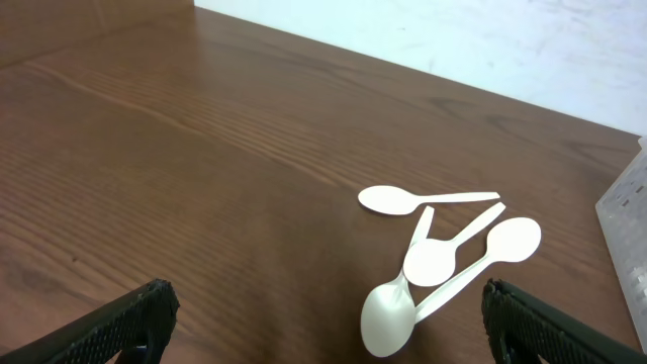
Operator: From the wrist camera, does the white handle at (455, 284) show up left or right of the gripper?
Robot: right
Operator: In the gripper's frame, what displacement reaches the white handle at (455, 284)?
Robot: 0.106m to the right / 0.118m down / 0.131m forward
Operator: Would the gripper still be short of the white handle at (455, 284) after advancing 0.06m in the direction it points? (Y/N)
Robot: Y
